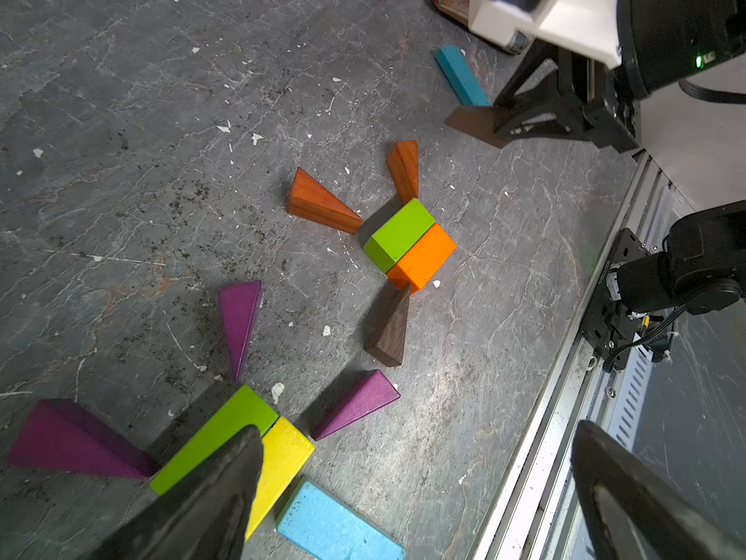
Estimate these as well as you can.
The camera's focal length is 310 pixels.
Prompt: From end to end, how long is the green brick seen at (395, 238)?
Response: 6.5 centimeters

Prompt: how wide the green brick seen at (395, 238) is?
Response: 2.9 centimeters

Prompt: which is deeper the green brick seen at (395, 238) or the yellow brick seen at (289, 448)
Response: the green brick

